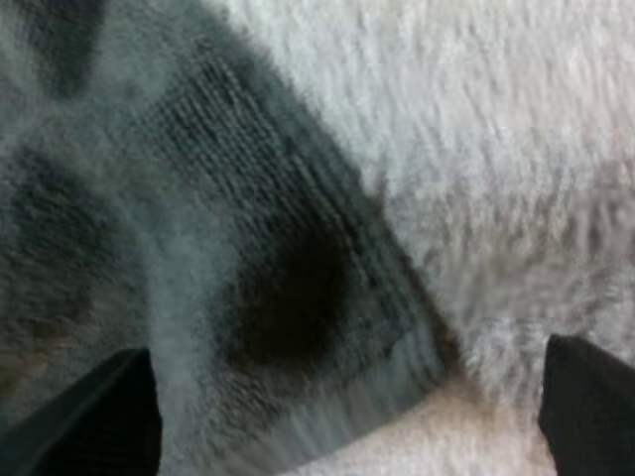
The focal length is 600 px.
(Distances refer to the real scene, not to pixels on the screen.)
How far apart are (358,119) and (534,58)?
3.4cm

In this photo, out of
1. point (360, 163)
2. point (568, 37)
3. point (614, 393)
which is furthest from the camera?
point (360, 163)

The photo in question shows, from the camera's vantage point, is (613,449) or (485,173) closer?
(613,449)

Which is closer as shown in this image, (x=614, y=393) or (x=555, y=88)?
(x=614, y=393)

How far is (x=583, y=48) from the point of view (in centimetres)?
9.9

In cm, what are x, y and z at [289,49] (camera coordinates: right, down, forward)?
(-0.7, -4.0, 12.4)

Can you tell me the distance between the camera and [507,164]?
0.109m

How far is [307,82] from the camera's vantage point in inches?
4.81

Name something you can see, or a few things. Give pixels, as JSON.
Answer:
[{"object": "towel", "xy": [248, 248]}]

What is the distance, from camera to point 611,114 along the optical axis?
99 millimetres

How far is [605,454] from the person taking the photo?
0.082 meters

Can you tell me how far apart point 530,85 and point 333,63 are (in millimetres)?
38

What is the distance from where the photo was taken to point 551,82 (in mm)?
102

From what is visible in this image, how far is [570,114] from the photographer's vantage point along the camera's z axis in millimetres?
102

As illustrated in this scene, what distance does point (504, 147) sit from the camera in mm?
108

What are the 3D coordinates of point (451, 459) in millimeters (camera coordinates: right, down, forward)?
(27, 44, 127)

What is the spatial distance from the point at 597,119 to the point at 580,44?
0.013 metres
